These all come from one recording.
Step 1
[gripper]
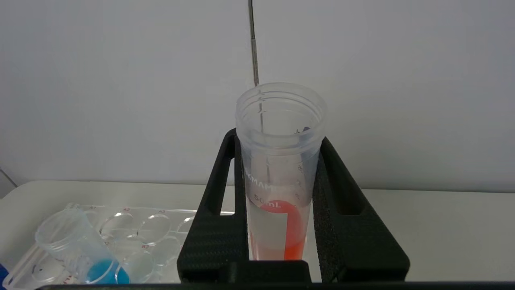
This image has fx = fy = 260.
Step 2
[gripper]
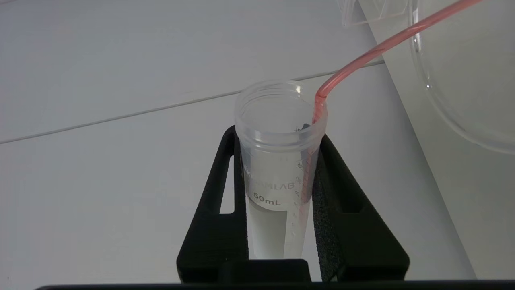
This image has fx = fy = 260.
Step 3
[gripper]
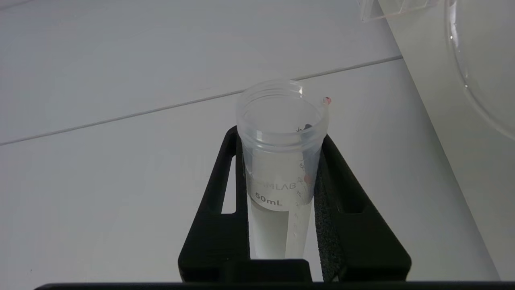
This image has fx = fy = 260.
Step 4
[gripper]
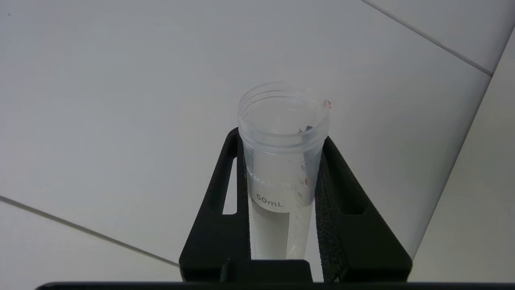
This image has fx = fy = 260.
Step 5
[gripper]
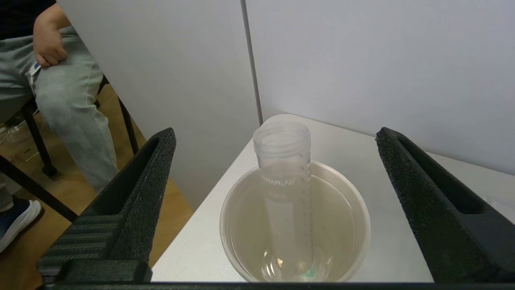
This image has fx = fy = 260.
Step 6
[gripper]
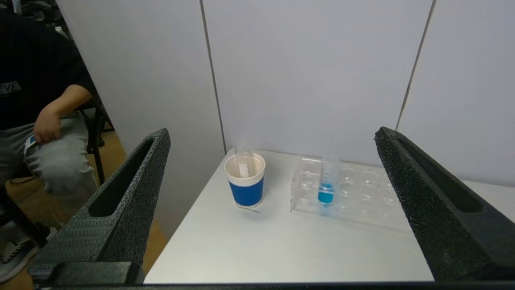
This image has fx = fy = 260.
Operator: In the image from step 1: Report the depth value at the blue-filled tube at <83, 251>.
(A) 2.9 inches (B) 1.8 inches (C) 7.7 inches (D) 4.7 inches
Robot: C
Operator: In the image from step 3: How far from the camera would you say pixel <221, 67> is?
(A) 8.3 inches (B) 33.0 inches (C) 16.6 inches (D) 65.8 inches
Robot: C
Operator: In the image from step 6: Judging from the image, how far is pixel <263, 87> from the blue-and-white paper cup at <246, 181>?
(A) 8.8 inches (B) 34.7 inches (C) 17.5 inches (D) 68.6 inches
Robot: A
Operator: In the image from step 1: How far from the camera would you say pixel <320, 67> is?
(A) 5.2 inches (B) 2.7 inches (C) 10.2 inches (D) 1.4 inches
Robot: C
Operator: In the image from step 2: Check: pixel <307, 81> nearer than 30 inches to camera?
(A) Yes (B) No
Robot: A
